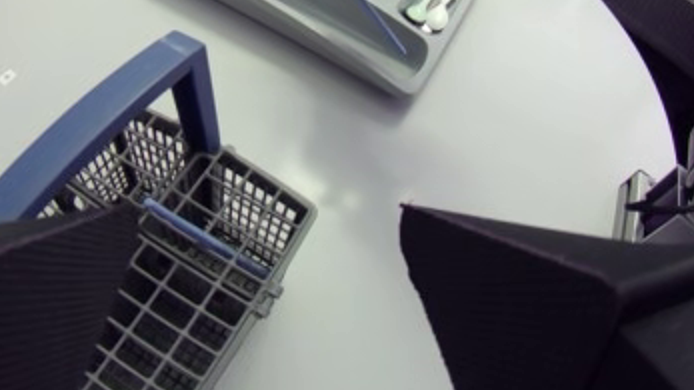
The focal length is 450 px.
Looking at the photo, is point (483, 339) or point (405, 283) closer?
point (483, 339)

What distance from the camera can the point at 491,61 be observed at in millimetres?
514

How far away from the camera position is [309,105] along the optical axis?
42.1 centimetres

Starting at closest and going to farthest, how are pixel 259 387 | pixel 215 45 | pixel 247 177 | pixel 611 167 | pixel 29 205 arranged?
pixel 29 205 → pixel 247 177 → pixel 259 387 → pixel 215 45 → pixel 611 167

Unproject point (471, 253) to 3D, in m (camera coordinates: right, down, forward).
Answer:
(0.023, 0.011, 0.083)

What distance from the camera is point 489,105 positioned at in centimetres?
47.7

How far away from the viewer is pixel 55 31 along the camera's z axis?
1.284 ft

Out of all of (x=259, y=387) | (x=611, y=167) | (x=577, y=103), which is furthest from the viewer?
(x=577, y=103)

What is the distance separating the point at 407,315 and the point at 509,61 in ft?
1.121

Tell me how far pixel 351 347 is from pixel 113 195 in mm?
202

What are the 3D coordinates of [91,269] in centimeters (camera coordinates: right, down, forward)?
(-4.9, 1.7, 7.9)

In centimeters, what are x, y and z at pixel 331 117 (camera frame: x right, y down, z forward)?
(-1.5, -7.3, 42.1)

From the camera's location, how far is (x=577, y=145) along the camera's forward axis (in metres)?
0.481

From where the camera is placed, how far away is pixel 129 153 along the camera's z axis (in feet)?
0.749

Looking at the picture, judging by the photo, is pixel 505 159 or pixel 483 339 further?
pixel 505 159

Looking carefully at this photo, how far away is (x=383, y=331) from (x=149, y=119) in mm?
228

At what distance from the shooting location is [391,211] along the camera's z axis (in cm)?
38.9

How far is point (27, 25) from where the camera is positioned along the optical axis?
385mm

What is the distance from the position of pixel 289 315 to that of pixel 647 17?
2.311 metres

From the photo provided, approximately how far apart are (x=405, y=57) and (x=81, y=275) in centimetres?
44.6

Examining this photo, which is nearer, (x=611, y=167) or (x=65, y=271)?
(x=65, y=271)

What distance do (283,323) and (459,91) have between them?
30.4 centimetres

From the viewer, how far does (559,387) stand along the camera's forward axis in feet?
0.192
